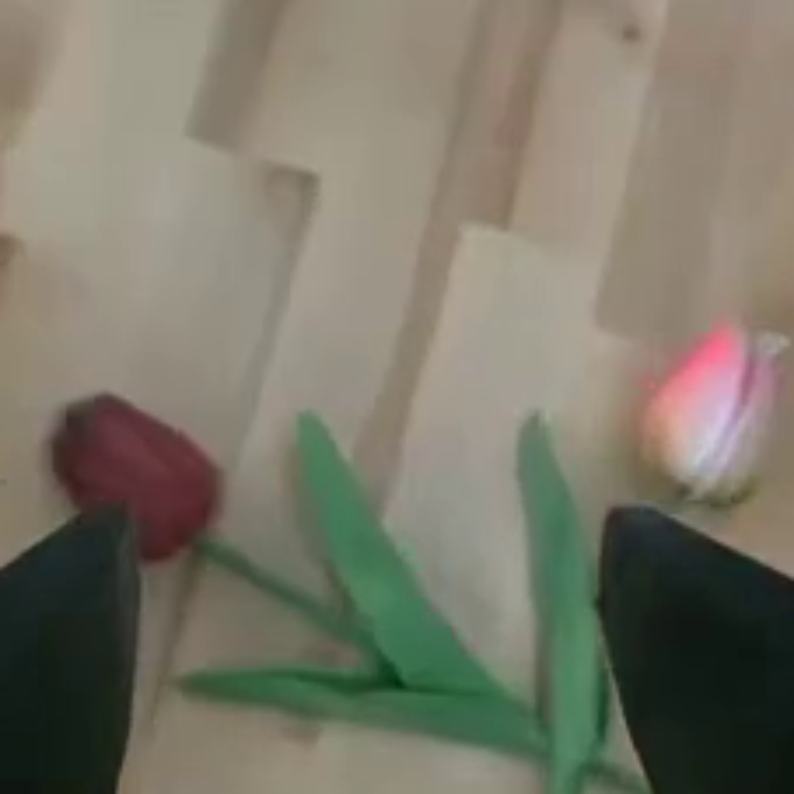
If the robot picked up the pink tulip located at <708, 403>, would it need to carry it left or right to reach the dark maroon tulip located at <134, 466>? left
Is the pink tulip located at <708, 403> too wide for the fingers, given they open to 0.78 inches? yes
